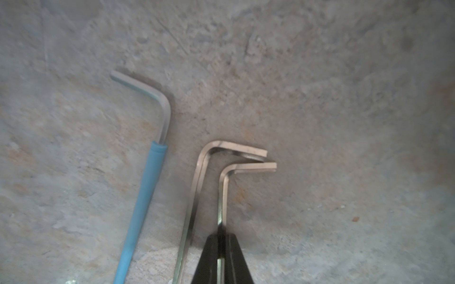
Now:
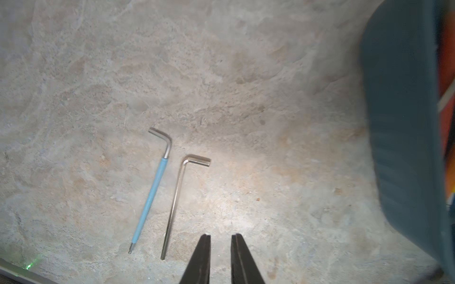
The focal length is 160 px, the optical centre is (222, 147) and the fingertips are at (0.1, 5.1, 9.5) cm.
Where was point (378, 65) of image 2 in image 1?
out of view
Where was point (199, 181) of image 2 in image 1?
[238, 189]
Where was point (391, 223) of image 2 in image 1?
out of view
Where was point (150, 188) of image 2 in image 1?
[133, 208]
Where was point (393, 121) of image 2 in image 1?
out of view
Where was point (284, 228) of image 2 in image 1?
[392, 265]
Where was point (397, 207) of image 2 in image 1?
out of view
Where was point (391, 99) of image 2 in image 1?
out of view
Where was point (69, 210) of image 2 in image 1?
out of view
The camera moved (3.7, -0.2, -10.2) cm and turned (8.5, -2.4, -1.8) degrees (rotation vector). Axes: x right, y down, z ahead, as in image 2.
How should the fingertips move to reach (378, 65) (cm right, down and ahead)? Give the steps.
Match in image 1: out of view, so can't triangulate
Depth ≈ 13.1 cm
Right of the camera ≈ 12.9 cm
Down from the camera ≈ -6.3 cm
From the fingertips = (right, down, depth) - fingertips = (12.9, -6.3, 13.1) - (0.1, 5.1, 9.5) = (12.8, -11.4, 3.6) cm
Would the fingertips close on that exact spot? no
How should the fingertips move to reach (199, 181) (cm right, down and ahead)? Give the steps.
Match in image 1: (238, 189)
Lens distortion: small
Without the rotation = (238, 189) rotated by (-8.5, 2.4, 1.8) degrees = (244, 217)
Disparity in x = 244 - 199 = 45 px
Pixels from centre = 244 - 222 = 22 px
Depth = (focal length · move right - pixels from centre · move ahead) / disparity = (160 · 3.7 - 22 · (-10.2)) / 45 = (592 - (-224.4)) / 45 = 816.4 / 45 = 18.1 cm
Right of the camera ≈ -2.6 cm
Down from the camera ≈ 3.6 cm
From the fingertips = (right, down, depth) - fingertips = (-2.6, 3.6, 18.1) - (0.1, 5.1, 9.5) = (-2.7, -1.5, 8.6) cm
Would the fingertips close on that exact spot? no
